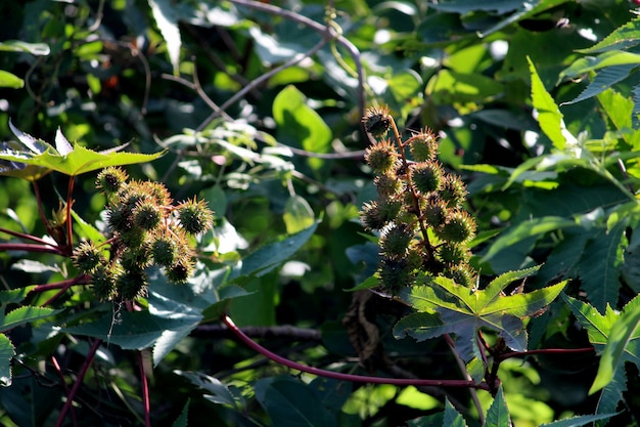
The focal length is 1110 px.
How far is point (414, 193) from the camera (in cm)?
68.4
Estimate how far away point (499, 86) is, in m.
0.990
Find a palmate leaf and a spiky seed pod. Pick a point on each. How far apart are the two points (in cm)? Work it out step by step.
Palmate leaf: at (473, 310), depth ~ 68.9 cm
Spiky seed pod: at (457, 227), depth ~ 67.3 cm
Difference in the image plane ~ 5.3 cm
Depth difference = 68.9 - 67.3 = 1.6 cm
Straight-line distance = sqrt(difference in the image plane**2 + depth difference**2) = sqrt(5.3**2 + 1.6**2) = 5.5 cm
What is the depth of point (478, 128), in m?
1.009
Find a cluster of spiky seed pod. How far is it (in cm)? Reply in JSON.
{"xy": [416, 208], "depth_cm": 68.4}
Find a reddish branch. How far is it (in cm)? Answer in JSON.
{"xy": [347, 376], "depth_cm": 73.6}
